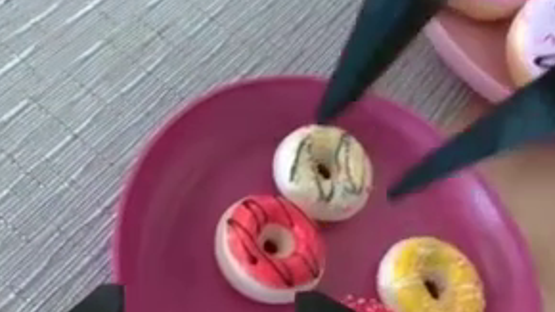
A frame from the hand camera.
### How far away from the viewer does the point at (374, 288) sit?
31.9 centimetres or so.

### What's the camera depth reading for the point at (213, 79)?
Looks like 37.5 centimetres.

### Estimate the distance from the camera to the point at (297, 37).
The depth is 41.8 centimetres.

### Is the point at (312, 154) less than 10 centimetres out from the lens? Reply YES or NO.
NO

